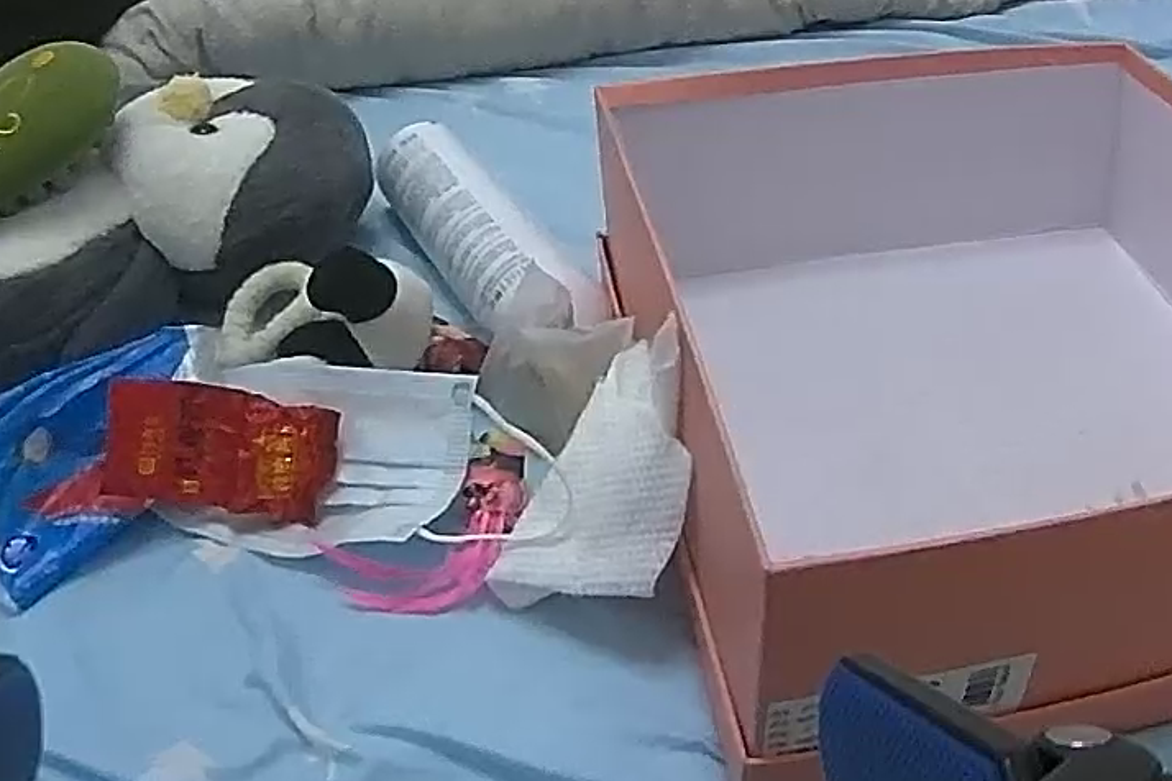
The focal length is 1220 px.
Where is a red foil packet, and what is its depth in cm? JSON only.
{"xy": [187, 445], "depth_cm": 53.1}
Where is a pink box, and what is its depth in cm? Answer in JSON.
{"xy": [1064, 415], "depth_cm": 52.2}
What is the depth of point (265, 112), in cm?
65.8
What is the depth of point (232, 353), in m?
0.598
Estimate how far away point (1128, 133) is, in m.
0.590
